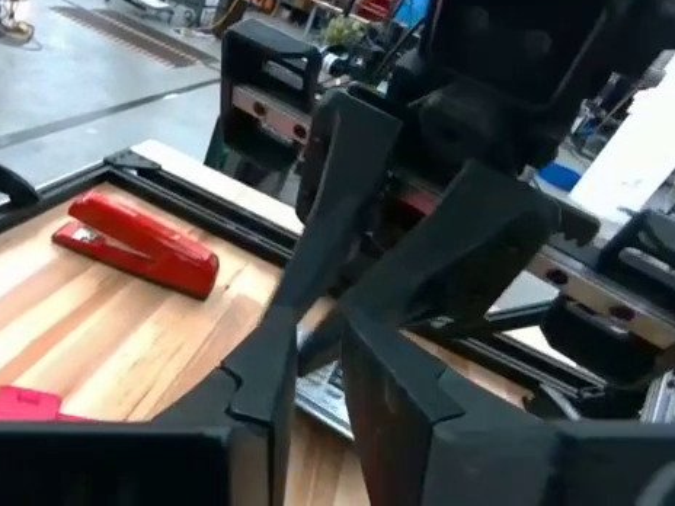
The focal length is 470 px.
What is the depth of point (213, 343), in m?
0.47
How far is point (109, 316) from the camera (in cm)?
45.4
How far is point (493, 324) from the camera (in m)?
0.58
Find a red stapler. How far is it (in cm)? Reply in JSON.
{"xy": [141, 245], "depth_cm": 50.2}
